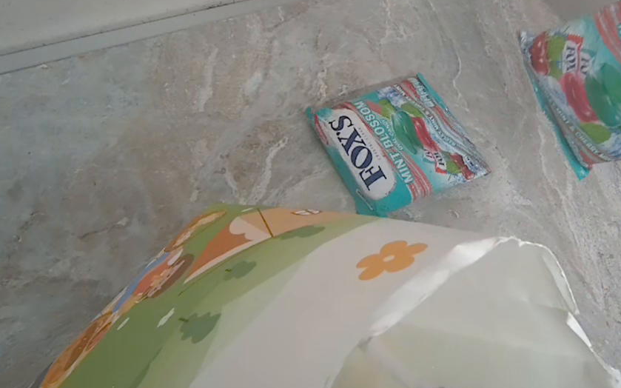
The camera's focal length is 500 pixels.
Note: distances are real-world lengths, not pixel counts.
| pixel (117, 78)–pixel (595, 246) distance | 49.9 centimeters |
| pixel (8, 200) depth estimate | 45.5 centimeters |
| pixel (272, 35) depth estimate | 56.1 centimeters |
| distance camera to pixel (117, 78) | 51.4 centimeters |
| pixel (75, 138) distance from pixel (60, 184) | 4.1 centimeters |
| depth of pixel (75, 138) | 48.3 centimeters |
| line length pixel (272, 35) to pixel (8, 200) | 26.6 centimeters |
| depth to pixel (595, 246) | 47.9 centimeters |
